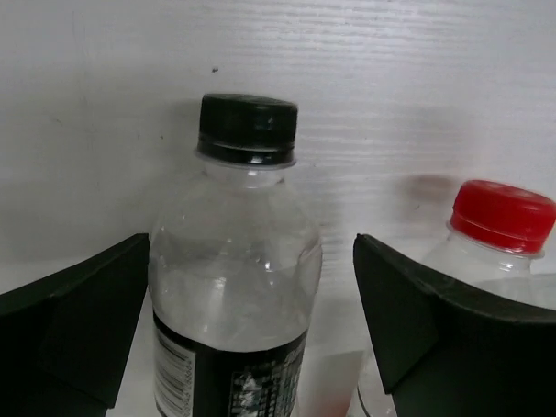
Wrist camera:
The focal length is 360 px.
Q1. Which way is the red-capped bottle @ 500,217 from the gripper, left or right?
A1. right

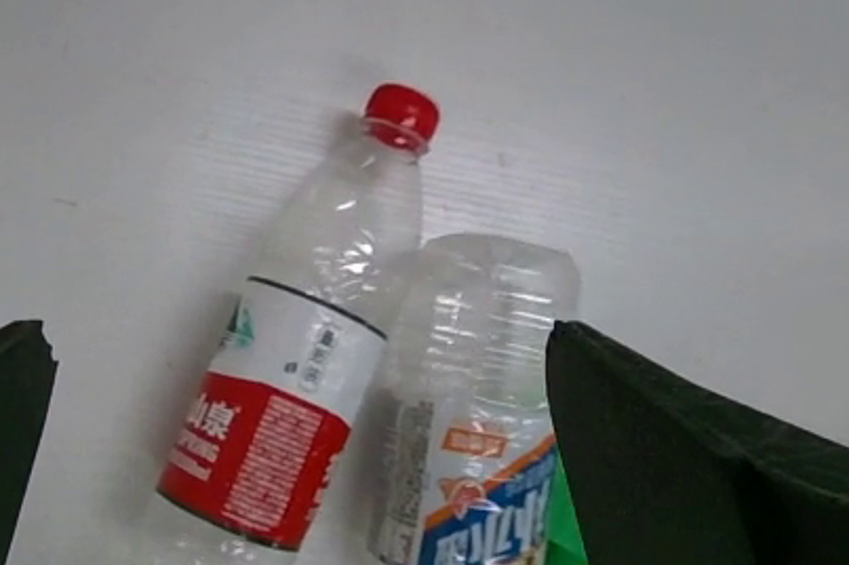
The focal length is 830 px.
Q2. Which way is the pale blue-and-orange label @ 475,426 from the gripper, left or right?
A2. right

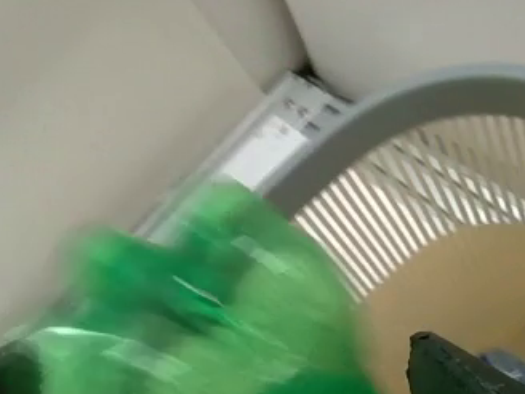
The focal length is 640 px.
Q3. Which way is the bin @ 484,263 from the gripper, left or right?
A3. right

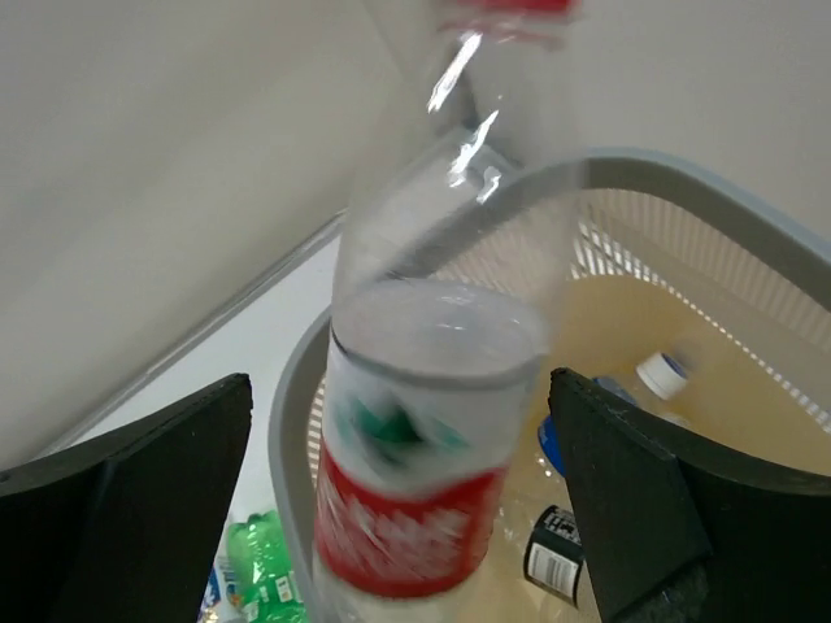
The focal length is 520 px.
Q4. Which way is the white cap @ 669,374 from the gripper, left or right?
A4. right

